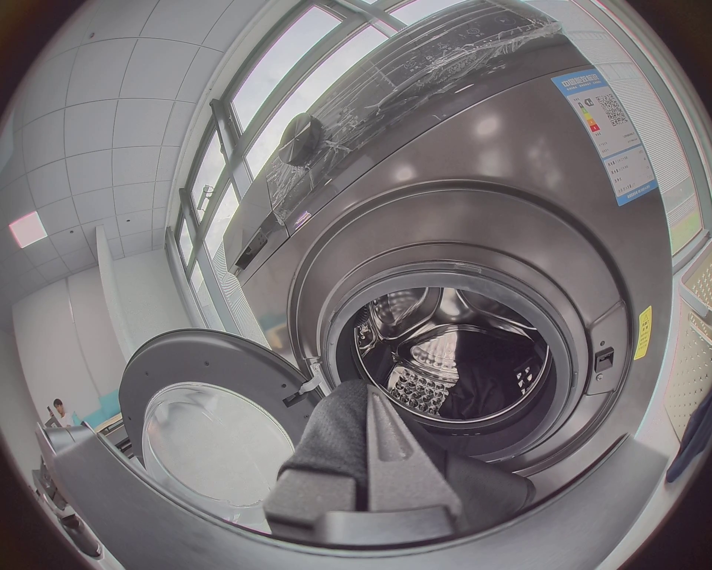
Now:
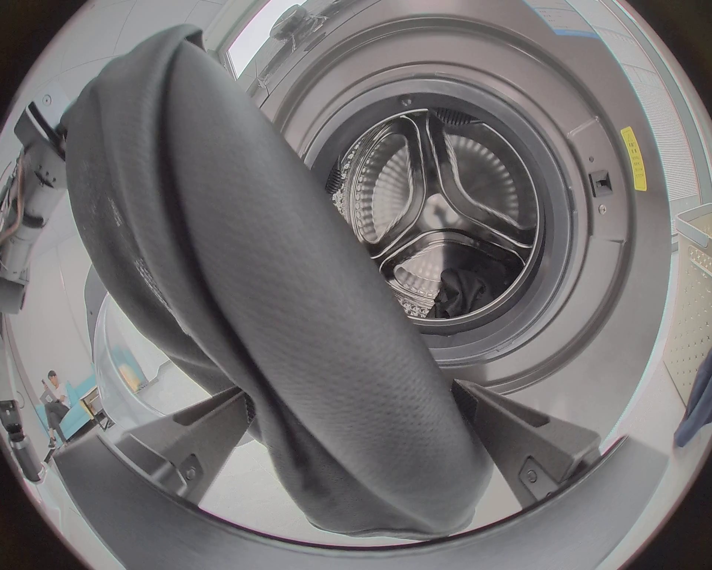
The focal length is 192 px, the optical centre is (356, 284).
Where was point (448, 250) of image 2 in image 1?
[462, 338]
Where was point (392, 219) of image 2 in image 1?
[408, 307]
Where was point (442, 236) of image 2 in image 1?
[456, 327]
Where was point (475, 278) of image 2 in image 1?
[488, 379]
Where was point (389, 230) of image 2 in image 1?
[406, 316]
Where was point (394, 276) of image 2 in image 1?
[412, 356]
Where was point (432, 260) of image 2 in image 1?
[447, 345]
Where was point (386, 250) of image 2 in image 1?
[403, 333]
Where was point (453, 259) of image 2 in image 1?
[467, 347]
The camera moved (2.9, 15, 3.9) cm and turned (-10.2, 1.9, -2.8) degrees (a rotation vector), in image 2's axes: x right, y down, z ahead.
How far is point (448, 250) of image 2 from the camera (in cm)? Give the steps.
Same point in image 1: (462, 338)
Lens distortion: too large to triangulate
Depth by eye ≈ 43.4 cm
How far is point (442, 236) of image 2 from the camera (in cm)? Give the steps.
Same point in image 1: (456, 327)
Lens distortion: too large to triangulate
Depth by eye ≈ 42.9 cm
